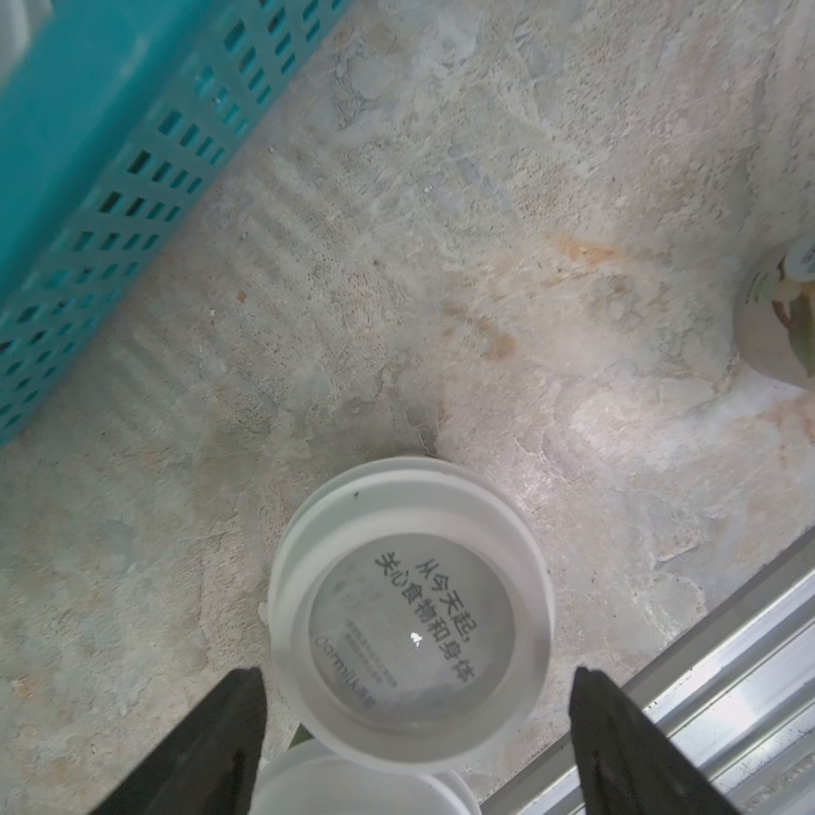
lateral correction for the teal basket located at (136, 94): 4.5 centimetres left.
the teal basket offset from fingertips along pointing direction: 2.5 centimetres.
the teal basket above/below tool axis (wrist cam): 9.9 centimetres up.
